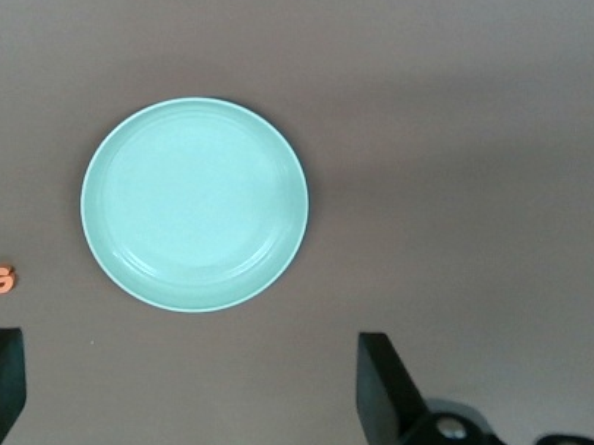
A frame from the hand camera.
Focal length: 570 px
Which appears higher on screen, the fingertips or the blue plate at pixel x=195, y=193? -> The blue plate at pixel x=195, y=193.
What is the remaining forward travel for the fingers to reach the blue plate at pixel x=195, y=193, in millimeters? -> 350 mm.
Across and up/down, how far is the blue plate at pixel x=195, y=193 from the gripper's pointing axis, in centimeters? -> 2.0 cm left, 3.1 cm down.
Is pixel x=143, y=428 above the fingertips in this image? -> No.
